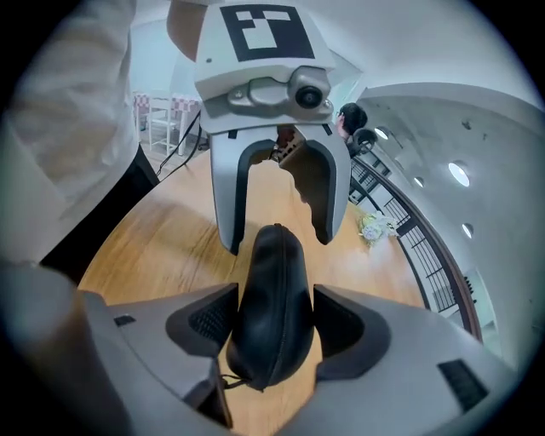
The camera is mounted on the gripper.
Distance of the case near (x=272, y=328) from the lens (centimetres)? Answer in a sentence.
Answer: From where the picture was taken, the case near (x=272, y=328) is about 7.2 cm away.
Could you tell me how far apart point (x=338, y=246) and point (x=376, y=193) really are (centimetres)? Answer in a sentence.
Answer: Measured point to point, point (x=338, y=246) and point (x=376, y=193) are 651.3 cm apart.
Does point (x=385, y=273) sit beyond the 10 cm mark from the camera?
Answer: yes
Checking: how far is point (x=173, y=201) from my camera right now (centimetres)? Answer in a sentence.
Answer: The z-distance from the camera to point (x=173, y=201) is 18.2 cm.
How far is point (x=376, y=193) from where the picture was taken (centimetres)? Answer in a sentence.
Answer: The distance from the camera to point (x=376, y=193) is 485.0 cm.
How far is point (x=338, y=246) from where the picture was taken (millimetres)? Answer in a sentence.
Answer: Point (x=338, y=246) has a depth from the camera of 289 mm.
